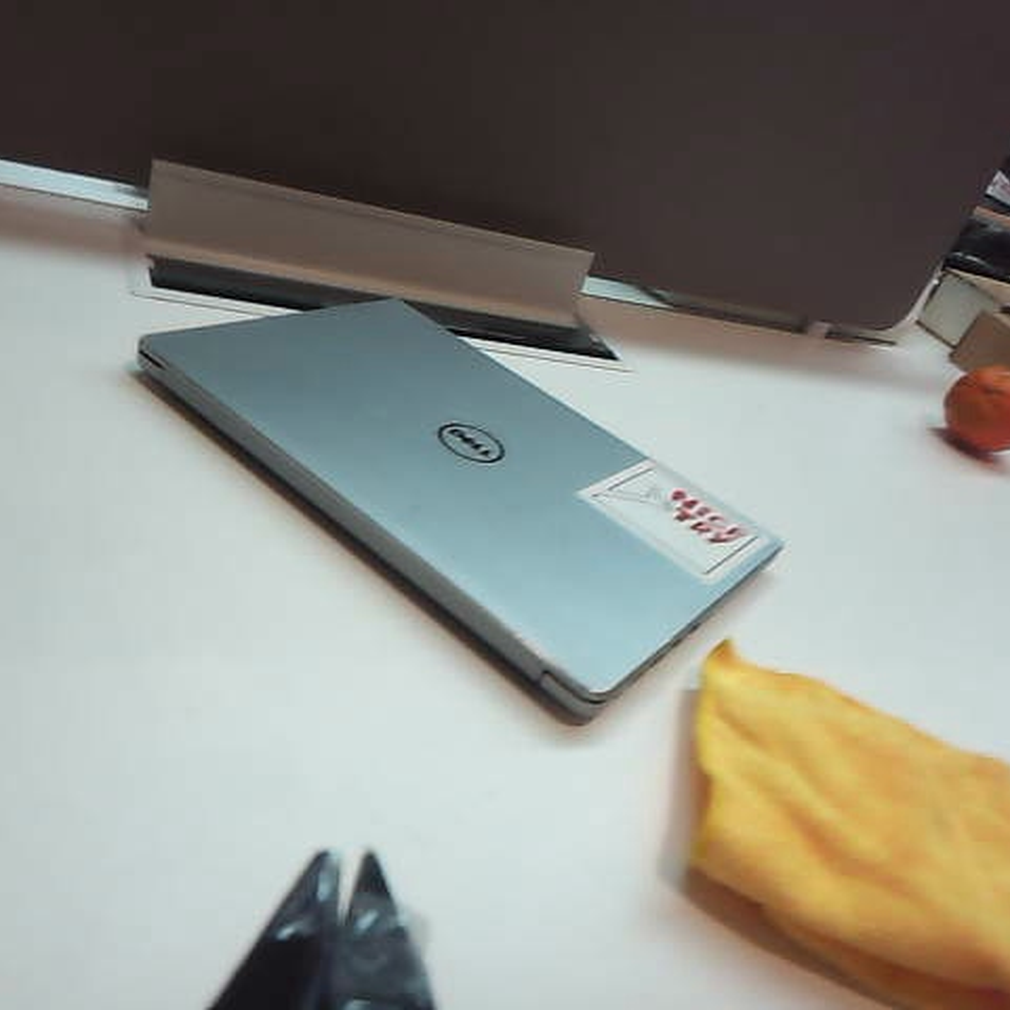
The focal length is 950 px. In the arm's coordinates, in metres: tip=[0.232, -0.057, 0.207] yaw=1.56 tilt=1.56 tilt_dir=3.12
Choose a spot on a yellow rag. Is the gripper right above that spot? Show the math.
Yellow rag: pixel (874, 823)
Where the gripper would land: below the picture
Offset right in the picture ≈ 0.241 m
Offset up in the picture ≈ 0.215 m
Picture right, in the arm's axes = (cos(yaw), sin(yaw)) = (cos(1.56), sin(1.56)) = (0.011, 1.000)
Picture up, in the arm's axes = (-sin(yaw), cos(yaw)) = (-1.000, 0.011)
Move = offset right × picture right + offset up × picture up = 0.241 × (0.011, 1.000) + 0.215 × (-1.000, 0.011) = (-0.212, 0.243) m
Target = tip + move = (0.232, -0.057) + (-0.212, 0.243) = (0.020, 0.186) m
Length of the move = √((-0.212)² + 0.243²) = 0.322 m
Lined up (within 0.02 m)? 0.322 ≥ 0.02, so no
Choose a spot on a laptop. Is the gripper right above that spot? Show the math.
Laptop: pixel (442, 474)
Where the gripper would land: below the picture
Offset right in the picture ≈ 0.053 m
Offset up in the picture ≈ 0.394 m
Picture right, in the arm's axes = (cos(yaw), sin(yaw)) = (cos(1.56), sin(1.56)) = (0.011, 1.000)
Picture up, in the arm's axes = (-sin(yaw), cos(yaw)) = (-1.000, 0.011)
Move = offset right × picture right + offset up × picture up = 0.053 × (0.011, 1.000) + 0.394 × (-1.000, 0.011) = (-0.393, 0.057) m
Target = tip + move = (0.232, -0.057) + (-0.393, 0.057) = (-0.161, 0.000) m
Length of the move = √((-0.393)² + 0.057²) = 0.397 m
Lined up (within 0.02 m)? 0.397 ≥ 0.02, so no
